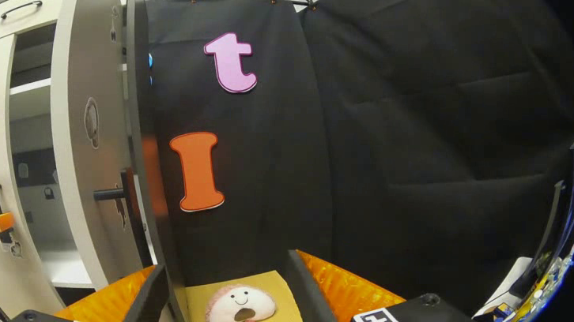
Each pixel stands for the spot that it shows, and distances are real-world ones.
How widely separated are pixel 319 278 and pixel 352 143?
50.7cm

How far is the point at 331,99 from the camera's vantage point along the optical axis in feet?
2.003

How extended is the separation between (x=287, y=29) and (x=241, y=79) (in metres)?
0.217

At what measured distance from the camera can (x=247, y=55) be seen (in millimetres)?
533

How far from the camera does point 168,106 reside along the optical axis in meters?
0.454

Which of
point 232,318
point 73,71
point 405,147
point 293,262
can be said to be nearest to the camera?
point 73,71

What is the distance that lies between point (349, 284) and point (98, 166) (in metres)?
0.146

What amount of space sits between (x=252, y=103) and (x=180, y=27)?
262mm

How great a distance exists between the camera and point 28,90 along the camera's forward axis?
15.1 centimetres

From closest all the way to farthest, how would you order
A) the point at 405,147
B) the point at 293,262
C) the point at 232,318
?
the point at 293,262 < the point at 232,318 < the point at 405,147

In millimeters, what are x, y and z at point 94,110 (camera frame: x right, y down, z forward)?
(-107, -33, 110)

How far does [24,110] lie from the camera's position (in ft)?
0.693

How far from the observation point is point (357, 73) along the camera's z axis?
0.540 meters

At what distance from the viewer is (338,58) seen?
0.568m

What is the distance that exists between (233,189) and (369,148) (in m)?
0.319

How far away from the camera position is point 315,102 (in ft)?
2.001

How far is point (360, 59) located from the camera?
0.525 m

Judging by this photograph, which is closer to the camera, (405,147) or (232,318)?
(232,318)

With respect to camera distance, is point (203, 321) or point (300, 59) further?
point (300, 59)

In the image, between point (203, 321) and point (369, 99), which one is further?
point (369, 99)

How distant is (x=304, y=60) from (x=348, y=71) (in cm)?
11.8

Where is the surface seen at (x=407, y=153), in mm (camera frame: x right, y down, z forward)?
(254, -16, 487)

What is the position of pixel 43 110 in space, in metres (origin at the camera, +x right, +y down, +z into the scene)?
(-0.379, -0.094, 0.255)
